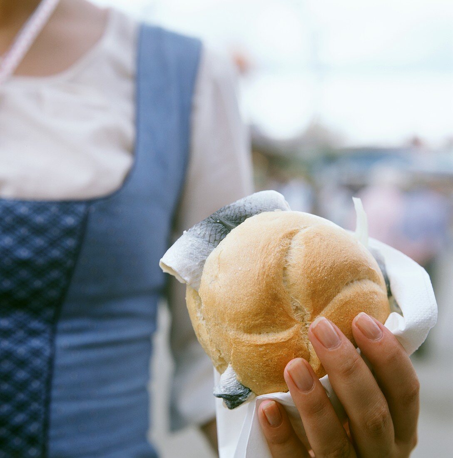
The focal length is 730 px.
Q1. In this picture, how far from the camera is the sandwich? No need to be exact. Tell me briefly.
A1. From the lens, the sandwich is about 35 cm away.

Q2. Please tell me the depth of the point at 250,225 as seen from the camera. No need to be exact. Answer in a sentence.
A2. The point at 250,225 appears at a camera distance of 36 cm.

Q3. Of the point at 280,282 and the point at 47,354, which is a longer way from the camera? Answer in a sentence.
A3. For the point at 280,282 versus the point at 47,354, the deeper object is the point at 47,354.

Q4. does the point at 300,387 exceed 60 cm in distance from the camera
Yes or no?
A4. No.

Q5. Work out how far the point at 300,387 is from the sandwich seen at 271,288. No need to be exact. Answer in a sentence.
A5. A straight line from the point at 300,387 to the sandwich seen at 271,288 would be 5 cm long.

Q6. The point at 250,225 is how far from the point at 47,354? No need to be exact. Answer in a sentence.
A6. Measured point to point, the point at 47,354 and the point at 250,225 are 21 cm apart.

